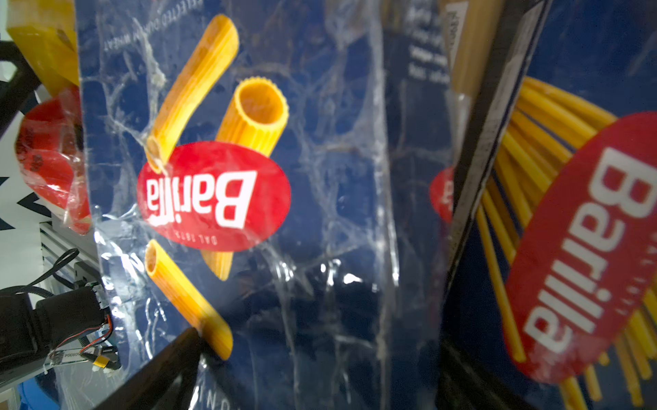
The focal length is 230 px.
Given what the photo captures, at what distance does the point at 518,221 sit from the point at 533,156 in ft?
0.07

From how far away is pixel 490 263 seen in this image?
0.282 feet

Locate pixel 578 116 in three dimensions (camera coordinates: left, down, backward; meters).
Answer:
(-0.082, -0.026, -0.071)

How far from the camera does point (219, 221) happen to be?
0.244ft

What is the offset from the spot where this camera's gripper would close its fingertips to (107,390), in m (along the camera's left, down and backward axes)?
(0.350, 0.242, -0.294)

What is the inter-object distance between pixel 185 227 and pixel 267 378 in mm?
55

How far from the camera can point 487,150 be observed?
0.09 meters

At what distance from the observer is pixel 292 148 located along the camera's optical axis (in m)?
0.06

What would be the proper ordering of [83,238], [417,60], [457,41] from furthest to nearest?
[83,238] > [457,41] > [417,60]

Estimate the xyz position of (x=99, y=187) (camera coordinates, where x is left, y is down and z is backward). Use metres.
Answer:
(0.103, -0.009, -0.110)

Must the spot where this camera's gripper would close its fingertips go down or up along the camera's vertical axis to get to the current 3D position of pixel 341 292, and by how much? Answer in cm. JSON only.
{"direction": "up", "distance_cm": 3.1}

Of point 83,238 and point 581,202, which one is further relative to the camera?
point 83,238

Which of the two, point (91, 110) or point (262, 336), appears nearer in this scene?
point (262, 336)

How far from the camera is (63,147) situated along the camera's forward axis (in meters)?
0.16

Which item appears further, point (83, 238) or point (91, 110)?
point (83, 238)

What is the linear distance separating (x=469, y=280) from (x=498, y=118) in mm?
60

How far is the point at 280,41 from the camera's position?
0.06 m

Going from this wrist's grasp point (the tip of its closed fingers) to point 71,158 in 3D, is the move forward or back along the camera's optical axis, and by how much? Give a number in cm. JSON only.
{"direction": "forward", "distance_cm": 6.7}

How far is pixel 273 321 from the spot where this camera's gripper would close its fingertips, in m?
0.04

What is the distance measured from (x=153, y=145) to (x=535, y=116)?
0.14 m

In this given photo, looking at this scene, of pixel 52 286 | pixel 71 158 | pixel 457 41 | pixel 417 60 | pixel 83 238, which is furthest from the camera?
pixel 52 286

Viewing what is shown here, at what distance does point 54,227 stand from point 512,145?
2.280 feet

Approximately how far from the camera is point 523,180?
0.261 feet

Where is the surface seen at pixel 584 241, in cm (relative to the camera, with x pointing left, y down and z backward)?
(-8.4, 1.0, -7.2)

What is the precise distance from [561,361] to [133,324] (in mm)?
173

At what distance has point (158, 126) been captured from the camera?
0.09 meters

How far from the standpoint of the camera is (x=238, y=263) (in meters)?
0.07
